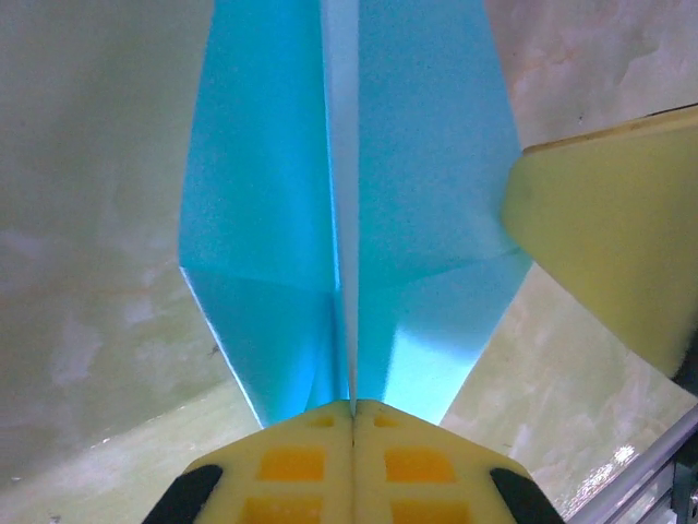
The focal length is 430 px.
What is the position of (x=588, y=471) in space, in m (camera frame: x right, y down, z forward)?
(0.125, 0.109, 0.221)

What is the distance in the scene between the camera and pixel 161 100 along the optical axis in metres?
0.086

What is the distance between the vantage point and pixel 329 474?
0.206ft

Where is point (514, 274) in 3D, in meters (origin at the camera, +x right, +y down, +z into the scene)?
(0.058, 0.004, 0.150)

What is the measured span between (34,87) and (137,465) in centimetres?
8.3

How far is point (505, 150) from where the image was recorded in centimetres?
13.6

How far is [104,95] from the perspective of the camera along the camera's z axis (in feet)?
0.265

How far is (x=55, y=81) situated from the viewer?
0.252 ft

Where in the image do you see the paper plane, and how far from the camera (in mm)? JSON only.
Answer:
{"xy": [416, 197], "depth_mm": 124}

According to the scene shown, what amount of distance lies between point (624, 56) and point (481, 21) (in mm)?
74

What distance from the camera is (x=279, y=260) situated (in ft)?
0.340

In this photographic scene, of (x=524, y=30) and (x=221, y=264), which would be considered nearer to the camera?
(x=221, y=264)

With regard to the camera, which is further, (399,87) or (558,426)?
(558,426)

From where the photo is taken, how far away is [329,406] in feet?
0.281

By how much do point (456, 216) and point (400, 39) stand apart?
52 mm

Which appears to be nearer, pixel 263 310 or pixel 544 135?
pixel 263 310

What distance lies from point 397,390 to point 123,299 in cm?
8.1

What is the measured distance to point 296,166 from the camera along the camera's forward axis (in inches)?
3.97
